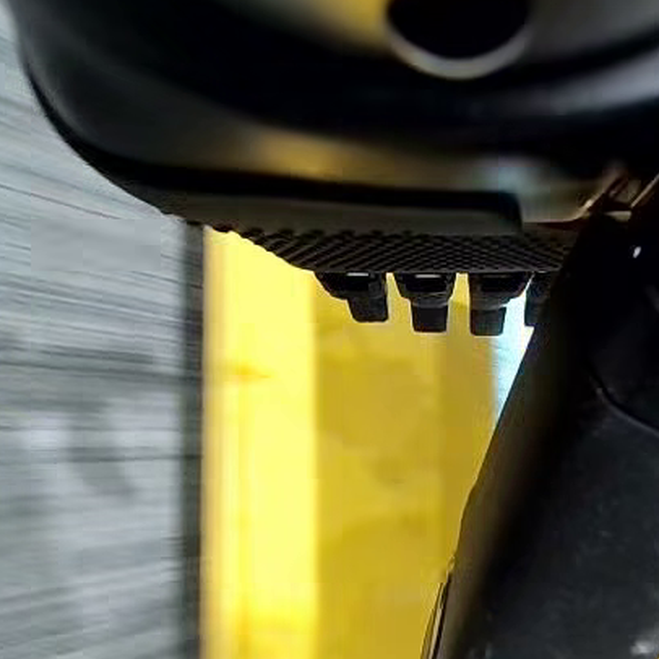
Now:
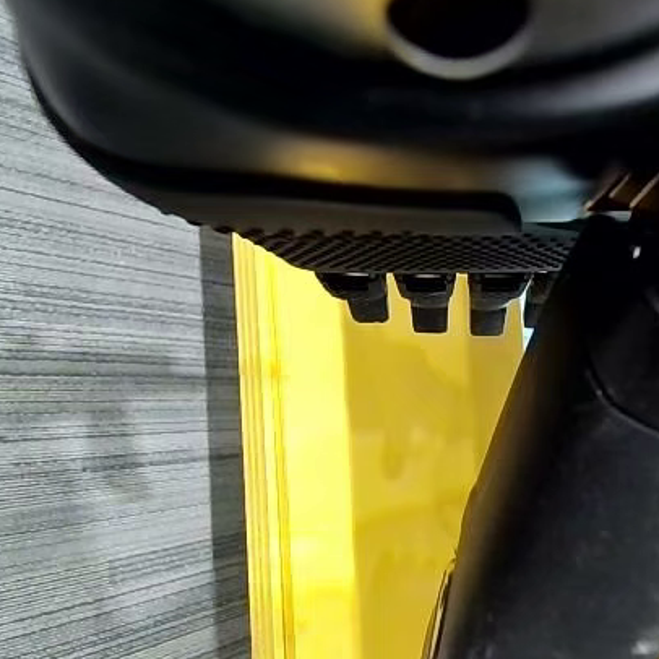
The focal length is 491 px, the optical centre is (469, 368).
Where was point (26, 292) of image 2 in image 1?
[5, 283]
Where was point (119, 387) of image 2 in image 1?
[91, 381]
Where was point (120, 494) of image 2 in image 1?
[87, 486]
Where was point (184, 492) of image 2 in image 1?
[148, 489]
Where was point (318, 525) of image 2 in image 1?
[279, 524]
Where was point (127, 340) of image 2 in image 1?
[103, 335]
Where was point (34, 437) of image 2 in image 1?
[6, 426]
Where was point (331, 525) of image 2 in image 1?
[293, 525]
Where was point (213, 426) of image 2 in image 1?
[183, 424]
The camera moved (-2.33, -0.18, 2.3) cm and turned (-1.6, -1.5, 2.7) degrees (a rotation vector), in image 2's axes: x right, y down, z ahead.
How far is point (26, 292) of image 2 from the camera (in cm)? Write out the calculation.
Match in image 1: (5, 283)
Lens distortion: small
With the camera's turn undone = (5, 283) rotated by (1.6, 1.5, -2.7) degrees = (23, 292)
Parallax in x = 23 − 26 = -3 px, too small to triangulate
Depth ≈ 51.0 cm
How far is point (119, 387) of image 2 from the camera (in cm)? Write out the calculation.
Match in image 1: (91, 381)
Lens distortion: small
With the camera's turn undone = (91, 381) rotated by (1.6, 1.5, -2.7) degrees = (112, 384)
Parallax in x = 112 − 119 = -7 px, too small to triangulate
Depth ≈ 56.5 cm
